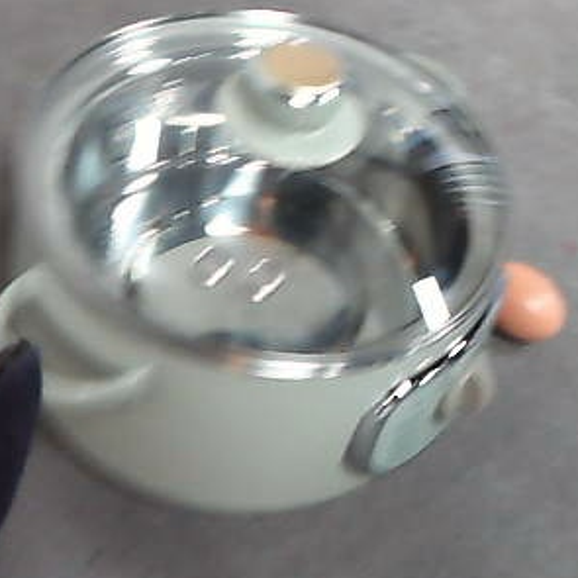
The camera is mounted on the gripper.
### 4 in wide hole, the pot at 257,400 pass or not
no

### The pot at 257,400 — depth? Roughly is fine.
around 36 cm

